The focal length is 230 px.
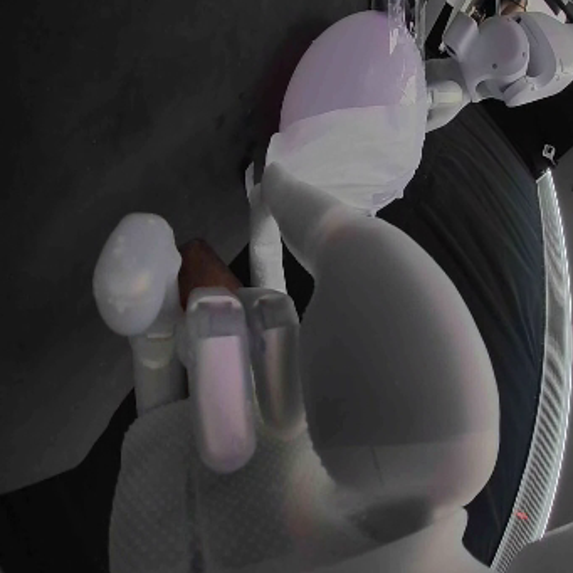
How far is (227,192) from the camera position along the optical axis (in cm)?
25.6

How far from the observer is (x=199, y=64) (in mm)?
119

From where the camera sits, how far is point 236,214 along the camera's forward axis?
30.4 centimetres

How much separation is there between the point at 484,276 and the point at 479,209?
0.361m

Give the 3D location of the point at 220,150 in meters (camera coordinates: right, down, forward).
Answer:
(-0.065, -0.104, 0.200)

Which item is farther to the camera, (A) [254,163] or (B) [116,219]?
(A) [254,163]

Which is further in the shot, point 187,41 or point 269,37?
point 269,37

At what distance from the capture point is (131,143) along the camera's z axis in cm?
12.0

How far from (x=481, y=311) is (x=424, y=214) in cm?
47.9

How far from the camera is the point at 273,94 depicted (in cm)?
20.2

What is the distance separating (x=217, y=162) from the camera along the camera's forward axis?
0.676 ft

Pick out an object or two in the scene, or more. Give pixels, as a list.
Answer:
- white sheet mask (350,158)
- pale lilac balloon (350,64)

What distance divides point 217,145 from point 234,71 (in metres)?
0.059

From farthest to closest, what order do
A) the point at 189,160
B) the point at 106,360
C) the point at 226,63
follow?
the point at 106,360
the point at 189,160
the point at 226,63

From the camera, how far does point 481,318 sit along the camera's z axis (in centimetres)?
82.4

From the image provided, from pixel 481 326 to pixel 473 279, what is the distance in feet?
0.616

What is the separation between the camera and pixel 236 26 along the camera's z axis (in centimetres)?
11.6

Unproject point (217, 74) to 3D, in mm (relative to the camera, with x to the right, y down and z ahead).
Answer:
(-55, -126, 137)
